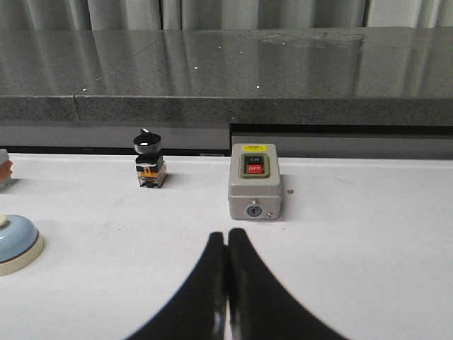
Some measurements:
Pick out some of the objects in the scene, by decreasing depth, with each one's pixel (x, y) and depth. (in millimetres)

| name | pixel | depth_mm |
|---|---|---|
| black and orange bottle | [151, 167] | 445 |
| gray switch box | [255, 190] | 374 |
| blue and beige disc | [20, 242] | 339 |

